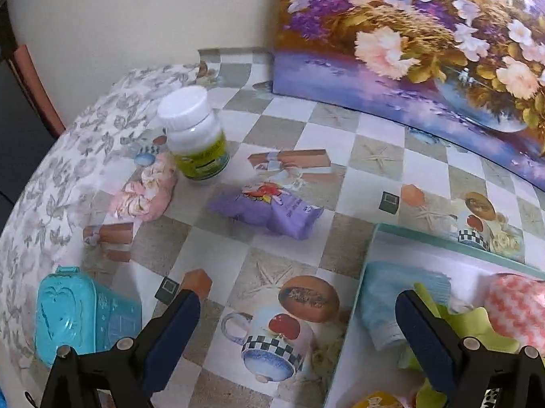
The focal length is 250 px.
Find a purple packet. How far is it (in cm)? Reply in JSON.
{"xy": [267, 206], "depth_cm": 20.2}
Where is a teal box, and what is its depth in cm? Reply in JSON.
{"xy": [100, 310], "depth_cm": 12.6}
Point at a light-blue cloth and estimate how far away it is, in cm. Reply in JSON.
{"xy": [385, 280], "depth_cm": 18.7}
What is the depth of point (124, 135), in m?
0.315
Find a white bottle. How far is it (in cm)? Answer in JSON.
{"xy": [197, 147], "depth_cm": 20.9}
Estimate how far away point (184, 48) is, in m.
0.403
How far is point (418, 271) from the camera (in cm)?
19.0
